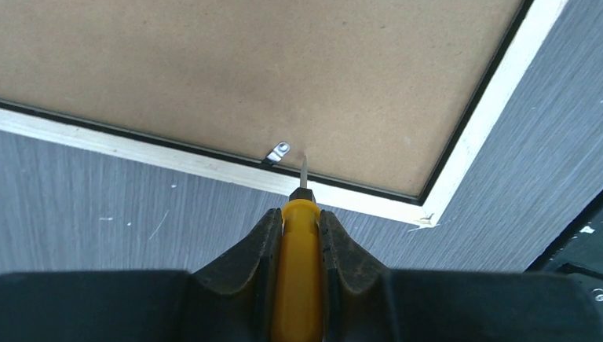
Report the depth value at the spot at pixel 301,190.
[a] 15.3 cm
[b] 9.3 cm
a

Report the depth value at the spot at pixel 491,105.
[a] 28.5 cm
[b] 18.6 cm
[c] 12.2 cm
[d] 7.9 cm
b

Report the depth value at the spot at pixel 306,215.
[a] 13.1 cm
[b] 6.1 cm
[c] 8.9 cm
a

